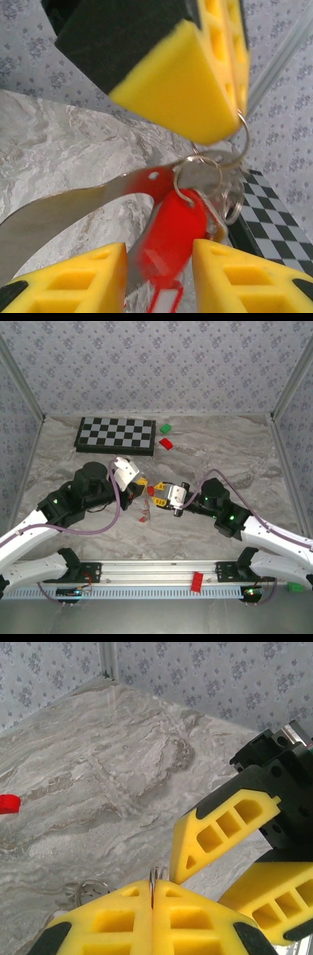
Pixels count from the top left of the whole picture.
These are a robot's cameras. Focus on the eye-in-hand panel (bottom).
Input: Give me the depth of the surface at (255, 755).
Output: 15.4 centimeters.
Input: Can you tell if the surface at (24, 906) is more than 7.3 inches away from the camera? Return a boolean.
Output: True
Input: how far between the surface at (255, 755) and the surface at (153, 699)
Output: 63.8 centimeters.
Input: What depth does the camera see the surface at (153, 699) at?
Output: 73.5 centimeters.
